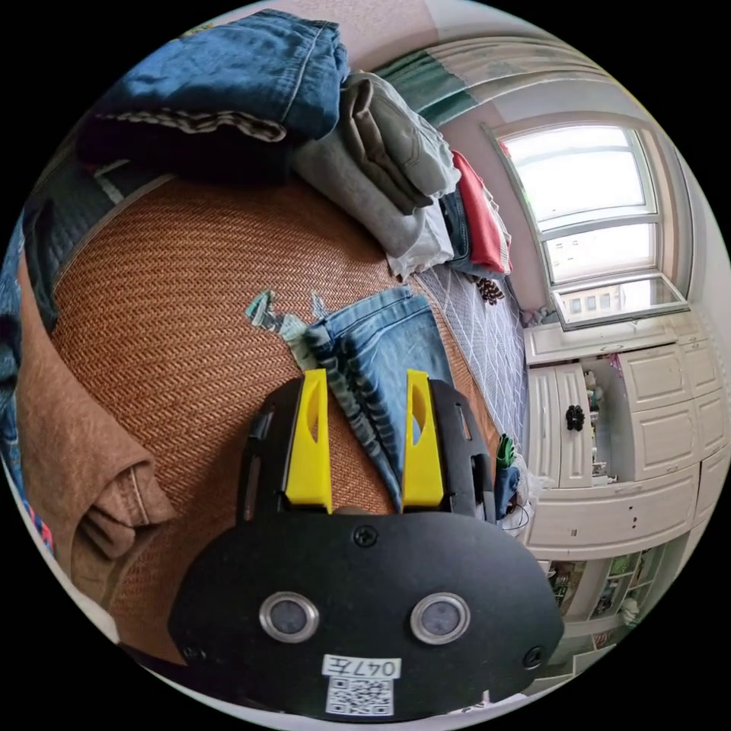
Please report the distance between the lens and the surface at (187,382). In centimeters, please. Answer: Approximately 13 cm
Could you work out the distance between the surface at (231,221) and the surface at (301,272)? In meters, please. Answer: Approximately 0.10 m
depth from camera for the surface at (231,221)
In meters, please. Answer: Approximately 0.16 m
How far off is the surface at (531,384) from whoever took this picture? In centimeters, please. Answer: Approximately 202 cm
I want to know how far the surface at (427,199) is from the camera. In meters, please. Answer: Approximately 0.25 m
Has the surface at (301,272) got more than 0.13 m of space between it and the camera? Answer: Yes
